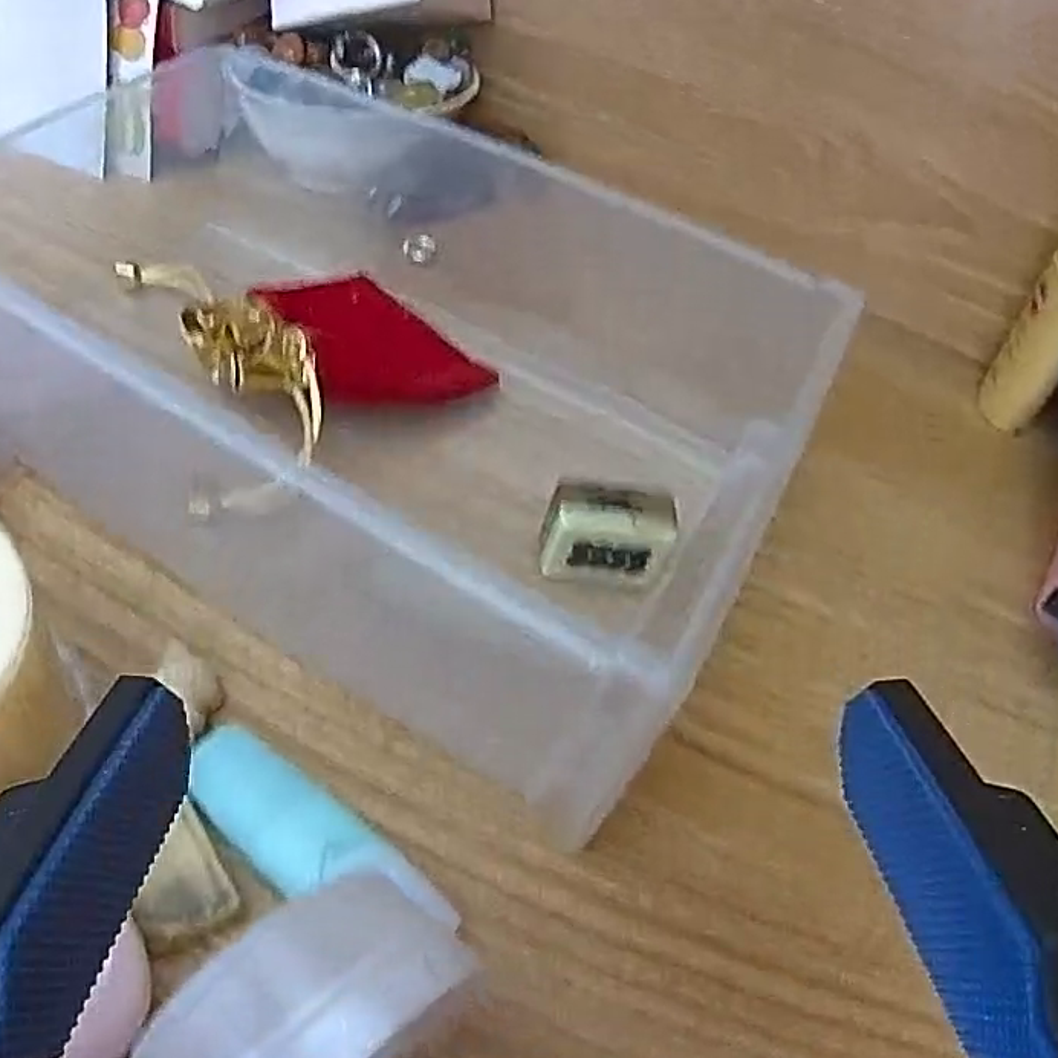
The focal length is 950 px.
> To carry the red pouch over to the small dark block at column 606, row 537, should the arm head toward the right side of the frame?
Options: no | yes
yes
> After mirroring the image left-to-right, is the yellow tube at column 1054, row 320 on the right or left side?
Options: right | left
left
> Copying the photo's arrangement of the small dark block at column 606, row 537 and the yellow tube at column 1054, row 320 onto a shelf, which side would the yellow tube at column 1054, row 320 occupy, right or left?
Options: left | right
right
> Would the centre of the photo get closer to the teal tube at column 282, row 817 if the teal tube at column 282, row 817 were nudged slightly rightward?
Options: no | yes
yes
